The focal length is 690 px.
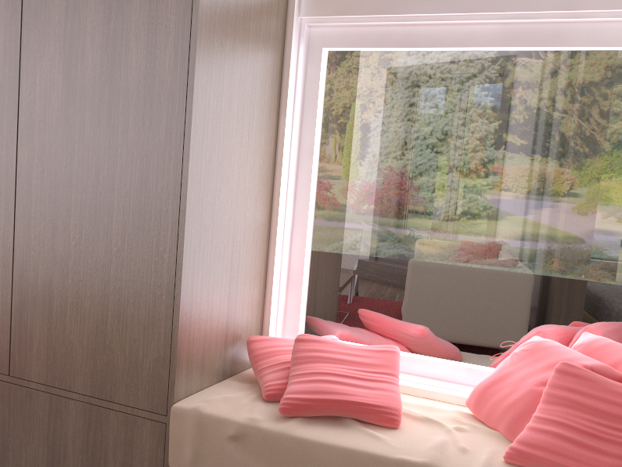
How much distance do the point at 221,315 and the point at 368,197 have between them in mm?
719

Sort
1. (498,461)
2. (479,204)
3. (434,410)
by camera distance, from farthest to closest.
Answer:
(479,204), (434,410), (498,461)

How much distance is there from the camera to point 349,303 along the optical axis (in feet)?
8.84

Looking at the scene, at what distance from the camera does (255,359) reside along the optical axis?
245 cm

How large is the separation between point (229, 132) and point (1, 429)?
4.47ft

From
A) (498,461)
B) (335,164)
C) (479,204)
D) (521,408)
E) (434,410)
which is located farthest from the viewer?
(335,164)

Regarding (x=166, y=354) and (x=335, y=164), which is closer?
(x=166, y=354)

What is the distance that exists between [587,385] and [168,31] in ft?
5.24

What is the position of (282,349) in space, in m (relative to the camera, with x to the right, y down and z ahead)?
(-0.10, 0.42, 2.49)

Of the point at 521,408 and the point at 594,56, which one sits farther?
the point at 594,56

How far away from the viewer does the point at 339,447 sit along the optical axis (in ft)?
6.40

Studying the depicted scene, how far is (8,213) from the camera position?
241 centimetres

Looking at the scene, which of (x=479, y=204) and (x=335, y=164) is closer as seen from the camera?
(x=479, y=204)

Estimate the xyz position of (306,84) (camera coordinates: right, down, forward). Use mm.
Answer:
(-19, -576, 2709)

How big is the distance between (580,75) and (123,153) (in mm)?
1523

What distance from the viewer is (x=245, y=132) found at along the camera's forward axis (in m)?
2.42

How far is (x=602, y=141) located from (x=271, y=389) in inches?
53.5

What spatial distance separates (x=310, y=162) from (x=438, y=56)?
0.61m

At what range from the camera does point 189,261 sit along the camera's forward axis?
2.17 metres

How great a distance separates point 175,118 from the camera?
6.97 ft

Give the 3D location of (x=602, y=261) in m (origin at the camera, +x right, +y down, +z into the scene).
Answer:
(0.97, 0.09, 2.34)

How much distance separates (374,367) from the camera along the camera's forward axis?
7.51ft

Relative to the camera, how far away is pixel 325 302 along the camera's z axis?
273 centimetres
